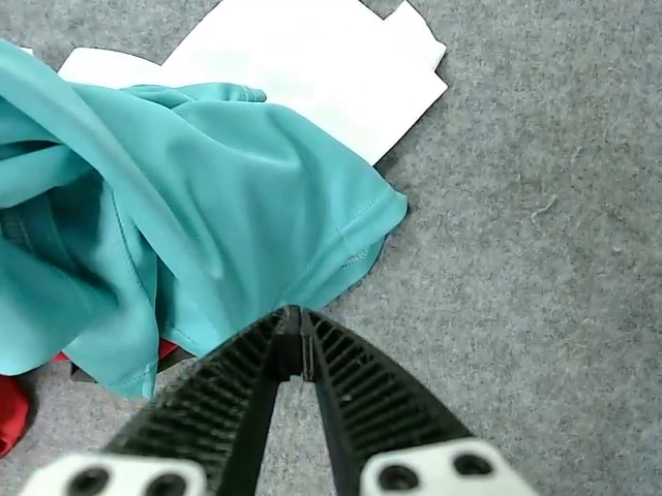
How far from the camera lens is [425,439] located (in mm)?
82

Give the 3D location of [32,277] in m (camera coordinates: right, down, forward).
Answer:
(-0.097, 0.012, 0.161)

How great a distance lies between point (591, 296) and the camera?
0.896ft

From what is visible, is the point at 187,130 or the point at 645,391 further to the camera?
the point at 645,391

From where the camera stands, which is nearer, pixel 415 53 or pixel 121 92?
pixel 121 92

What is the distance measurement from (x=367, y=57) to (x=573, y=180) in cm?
13.7

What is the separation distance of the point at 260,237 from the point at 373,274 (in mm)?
98

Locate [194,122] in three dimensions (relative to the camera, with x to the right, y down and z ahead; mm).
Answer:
(-53, -51, 201)

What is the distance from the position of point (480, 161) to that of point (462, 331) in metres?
0.100

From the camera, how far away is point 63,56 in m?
0.292

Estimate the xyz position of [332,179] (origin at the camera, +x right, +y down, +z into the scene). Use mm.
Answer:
(7, -32, 234)

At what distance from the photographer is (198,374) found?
0.101 metres

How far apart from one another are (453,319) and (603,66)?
0.167 metres

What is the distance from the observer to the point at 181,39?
28.6 centimetres

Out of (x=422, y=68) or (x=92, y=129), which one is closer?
(x=92, y=129)

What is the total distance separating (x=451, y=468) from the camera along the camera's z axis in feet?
0.238

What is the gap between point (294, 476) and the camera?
0.961 ft

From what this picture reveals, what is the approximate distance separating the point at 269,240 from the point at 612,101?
212 millimetres

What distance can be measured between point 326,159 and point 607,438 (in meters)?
0.232

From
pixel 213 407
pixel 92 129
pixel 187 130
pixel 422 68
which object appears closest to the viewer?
pixel 213 407

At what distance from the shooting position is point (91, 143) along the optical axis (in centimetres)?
14.9

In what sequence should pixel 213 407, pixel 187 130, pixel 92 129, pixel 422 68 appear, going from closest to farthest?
pixel 213 407, pixel 92 129, pixel 187 130, pixel 422 68

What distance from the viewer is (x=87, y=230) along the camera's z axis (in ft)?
0.582
